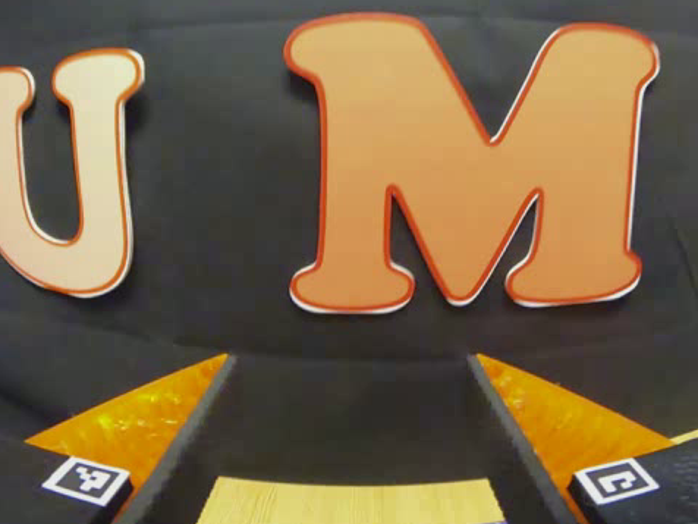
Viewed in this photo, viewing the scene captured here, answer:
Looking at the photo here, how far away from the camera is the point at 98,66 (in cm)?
40.3

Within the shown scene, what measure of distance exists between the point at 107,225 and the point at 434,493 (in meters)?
0.58

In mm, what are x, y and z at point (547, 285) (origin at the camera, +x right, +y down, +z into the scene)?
(187, 32, 419)

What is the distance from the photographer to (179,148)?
0.42 metres

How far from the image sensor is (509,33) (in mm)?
356

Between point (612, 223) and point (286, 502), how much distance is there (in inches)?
23.56

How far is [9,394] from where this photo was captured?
578 millimetres

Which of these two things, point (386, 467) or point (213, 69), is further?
point (386, 467)

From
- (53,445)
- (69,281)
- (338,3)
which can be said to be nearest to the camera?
(53,445)

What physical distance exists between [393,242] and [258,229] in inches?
5.13

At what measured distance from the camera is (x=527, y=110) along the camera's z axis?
36.7 cm

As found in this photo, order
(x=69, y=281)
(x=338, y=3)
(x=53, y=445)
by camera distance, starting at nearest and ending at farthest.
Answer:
(x=53, y=445) → (x=338, y=3) → (x=69, y=281)

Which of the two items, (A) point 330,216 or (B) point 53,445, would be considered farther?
(A) point 330,216

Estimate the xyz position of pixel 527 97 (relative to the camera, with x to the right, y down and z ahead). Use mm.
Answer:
(158, -156, 364)

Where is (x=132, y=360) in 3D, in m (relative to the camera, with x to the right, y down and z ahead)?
(-0.262, 0.149, 0.527)

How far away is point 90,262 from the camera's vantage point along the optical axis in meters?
0.48

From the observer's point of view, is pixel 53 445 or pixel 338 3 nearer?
pixel 53 445

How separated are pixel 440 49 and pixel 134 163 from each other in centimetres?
32.9

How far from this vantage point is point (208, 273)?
1.536ft

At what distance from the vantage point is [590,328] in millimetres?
438

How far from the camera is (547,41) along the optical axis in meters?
0.35

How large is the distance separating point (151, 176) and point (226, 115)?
0.11m

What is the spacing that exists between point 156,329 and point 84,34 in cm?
38.7
